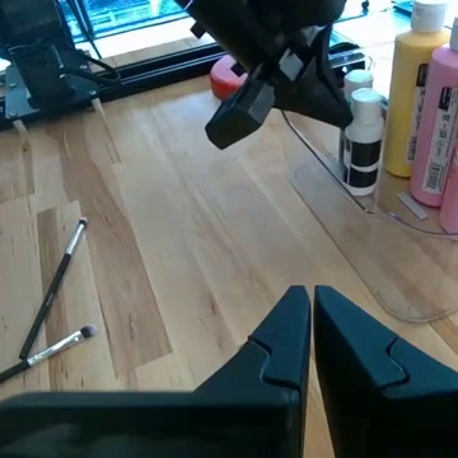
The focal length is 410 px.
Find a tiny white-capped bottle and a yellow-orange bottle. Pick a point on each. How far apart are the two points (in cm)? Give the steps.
Tiny white-capped bottle: at (365, 129), depth ≈ 36.5 cm
Yellow-orange bottle: at (425, 37), depth ≈ 33.5 cm
Difference across the image ≈ 8.1 cm
Depth difference = 36.5 - 33.5 = 3.0 cm
Straight-line distance = √(difference across the image² + depth difference²) = √(8.1² + 3.0²) = 8.6 cm
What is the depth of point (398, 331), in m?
0.303
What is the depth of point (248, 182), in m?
0.443
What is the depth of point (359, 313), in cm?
8.4
